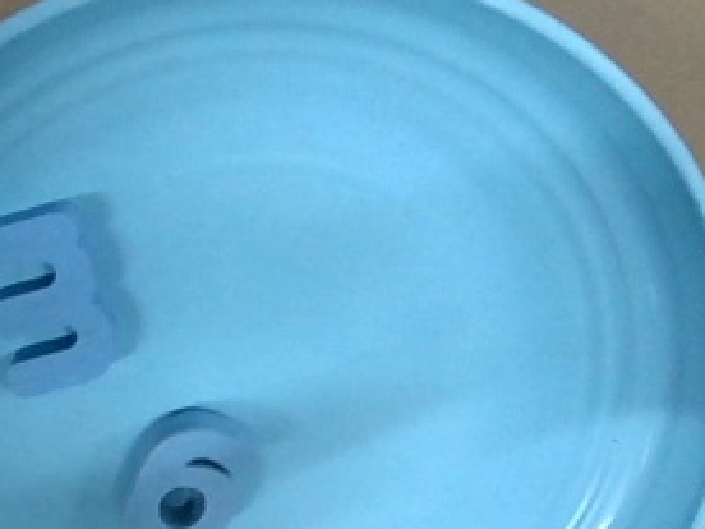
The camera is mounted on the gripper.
Now find how far point column 627, row 203 is from the small rounded letter at column 187, row 479. Answer: 10.8 centimeters.
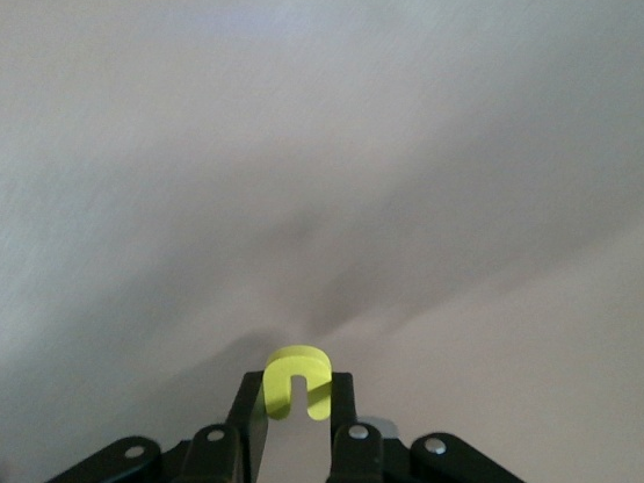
Now find how far the yellow lower-case letter at column 298, row 365 is from point column 554, row 454. Answer: 17.7 centimeters.
